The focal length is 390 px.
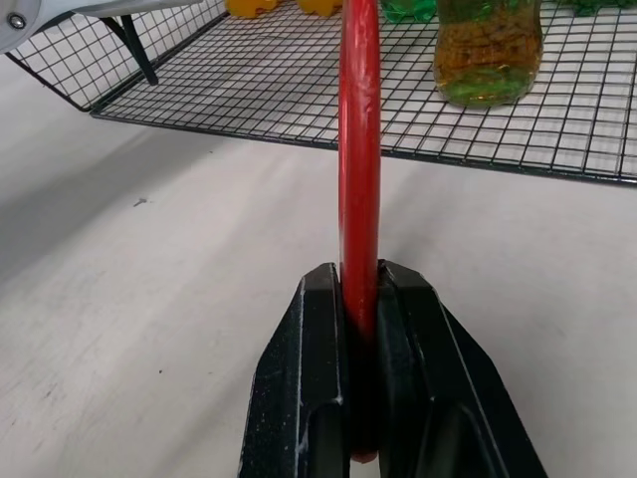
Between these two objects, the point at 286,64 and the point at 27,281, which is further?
the point at 286,64

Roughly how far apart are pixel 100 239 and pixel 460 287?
0.194m

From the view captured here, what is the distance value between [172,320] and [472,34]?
0.196 m

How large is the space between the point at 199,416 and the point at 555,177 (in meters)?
0.175

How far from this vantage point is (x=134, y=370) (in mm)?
159

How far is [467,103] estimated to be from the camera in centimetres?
21.5

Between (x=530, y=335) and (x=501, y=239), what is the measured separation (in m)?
0.042

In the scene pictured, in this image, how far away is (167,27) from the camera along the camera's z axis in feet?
1.359

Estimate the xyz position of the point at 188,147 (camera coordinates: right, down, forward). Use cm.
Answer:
(-8.4, -6.2, 26.5)

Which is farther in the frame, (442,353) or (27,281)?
(27,281)

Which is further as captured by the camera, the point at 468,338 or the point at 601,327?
the point at 601,327

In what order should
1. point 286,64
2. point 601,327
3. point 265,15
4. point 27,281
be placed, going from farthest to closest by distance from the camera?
point 265,15 → point 286,64 → point 27,281 → point 601,327

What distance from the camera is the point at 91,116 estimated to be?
344 mm

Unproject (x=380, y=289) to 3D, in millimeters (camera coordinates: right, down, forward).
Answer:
(13, 10, 76)

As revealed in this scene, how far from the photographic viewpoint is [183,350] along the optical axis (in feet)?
0.525

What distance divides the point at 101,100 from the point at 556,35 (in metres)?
0.361

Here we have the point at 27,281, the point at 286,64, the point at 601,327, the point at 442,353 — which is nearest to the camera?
the point at 442,353

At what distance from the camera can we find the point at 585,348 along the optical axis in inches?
4.77

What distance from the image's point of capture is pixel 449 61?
205 mm

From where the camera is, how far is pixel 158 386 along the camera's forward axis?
152 mm

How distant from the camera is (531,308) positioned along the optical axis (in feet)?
0.441

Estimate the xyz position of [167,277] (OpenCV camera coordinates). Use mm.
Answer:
(-71, 18, 190)

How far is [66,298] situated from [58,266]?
29 mm
